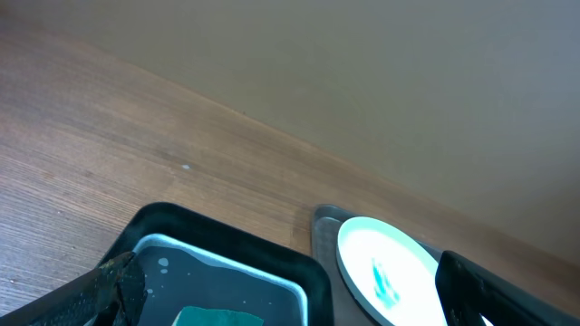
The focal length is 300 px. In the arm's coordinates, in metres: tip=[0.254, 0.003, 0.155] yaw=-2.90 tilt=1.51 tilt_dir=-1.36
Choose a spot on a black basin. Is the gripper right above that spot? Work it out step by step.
Black basin: at (227, 249)
Spot straight below the gripper: below the picture
Offset right in the picture ≈ 0.006 m
Offset up in the picture ≈ 0.142 m
Picture right, in the arm's axes = (cos(yaw), sin(yaw)) = (cos(-2.90), sin(-2.90)) = (-0.971, -0.239)
Picture up, in the arm's axes = (-sin(yaw), cos(yaw)) = (0.239, -0.971)
Move = offset right × picture right + offset up × picture up = 0.006 × (-0.971, -0.239) + 0.142 × (0.239, -0.971) = (0.028, -0.139) m
Goal = tip + move = (0.254, 0.003) + (0.028, -0.139) = (0.282, -0.136) m
Distance to move = √(0.028² + (-0.139)²) = 0.142 m
Lined up (within 0.02 m)? 0.142 ≥ 0.02, so no
